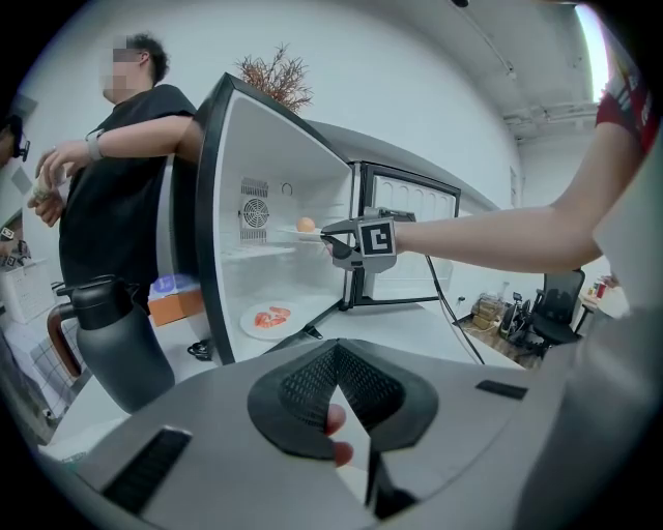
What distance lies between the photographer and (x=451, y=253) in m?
0.18

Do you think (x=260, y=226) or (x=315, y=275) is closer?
(x=260, y=226)

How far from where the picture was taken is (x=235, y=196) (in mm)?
352

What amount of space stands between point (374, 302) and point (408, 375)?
1.494ft

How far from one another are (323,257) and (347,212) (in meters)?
0.17

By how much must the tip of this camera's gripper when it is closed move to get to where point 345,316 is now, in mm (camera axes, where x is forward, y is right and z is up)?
(390, 34, -123)

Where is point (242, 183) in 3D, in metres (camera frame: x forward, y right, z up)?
(0.361, -0.242, 0.214)

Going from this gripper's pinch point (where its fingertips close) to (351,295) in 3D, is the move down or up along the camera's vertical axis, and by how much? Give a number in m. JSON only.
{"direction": "down", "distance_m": 0.055}

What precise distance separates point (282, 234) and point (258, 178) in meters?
0.19

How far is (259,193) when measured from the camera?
0.41m

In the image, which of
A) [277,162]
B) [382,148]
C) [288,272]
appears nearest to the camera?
[277,162]

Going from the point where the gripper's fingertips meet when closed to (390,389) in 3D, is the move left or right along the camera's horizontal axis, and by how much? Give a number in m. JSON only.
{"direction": "right", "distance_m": 0.019}

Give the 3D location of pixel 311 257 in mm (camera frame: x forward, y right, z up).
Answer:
(550, -76, 21)

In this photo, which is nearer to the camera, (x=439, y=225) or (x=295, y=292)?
(x=439, y=225)

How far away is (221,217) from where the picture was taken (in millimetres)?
331

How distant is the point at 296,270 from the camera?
1.945 ft

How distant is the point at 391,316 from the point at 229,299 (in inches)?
20.01

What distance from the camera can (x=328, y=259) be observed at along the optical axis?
0.52 metres

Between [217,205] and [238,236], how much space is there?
252mm

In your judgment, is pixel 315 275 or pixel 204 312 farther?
pixel 315 275

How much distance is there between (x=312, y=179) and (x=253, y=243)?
0.29 m

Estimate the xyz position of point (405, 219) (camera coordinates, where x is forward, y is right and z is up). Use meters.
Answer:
(0.277, 0.138, 0.082)

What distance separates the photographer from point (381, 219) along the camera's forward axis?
0.675 ft

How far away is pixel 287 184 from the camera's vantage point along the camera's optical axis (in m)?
0.49

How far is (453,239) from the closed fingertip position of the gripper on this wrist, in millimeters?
185

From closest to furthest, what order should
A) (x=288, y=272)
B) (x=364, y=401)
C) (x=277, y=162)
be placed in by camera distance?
(x=364, y=401) → (x=277, y=162) → (x=288, y=272)

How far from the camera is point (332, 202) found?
0.48m
